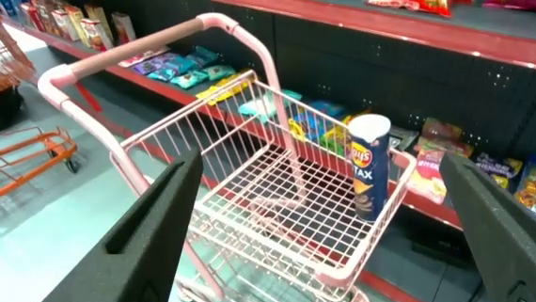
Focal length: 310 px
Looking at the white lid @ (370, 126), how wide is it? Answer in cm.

6.7 cm

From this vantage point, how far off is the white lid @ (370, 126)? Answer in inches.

20.1 in

